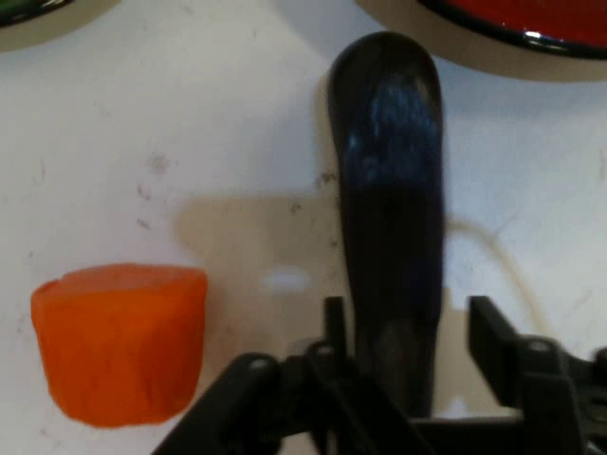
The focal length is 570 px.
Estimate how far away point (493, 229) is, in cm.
23.1
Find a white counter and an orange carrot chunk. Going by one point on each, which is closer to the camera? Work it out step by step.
White counter: pixel (237, 123), depth: about 23.9 cm
Orange carrot chunk: pixel (121, 344), depth: about 19.1 cm
Depths: 19.1 < 23.9
Closer to the camera: orange carrot chunk
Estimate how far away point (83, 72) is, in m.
0.24
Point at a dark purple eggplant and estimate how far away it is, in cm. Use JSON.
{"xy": [390, 209], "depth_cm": 19.7}
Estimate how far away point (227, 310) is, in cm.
23.8
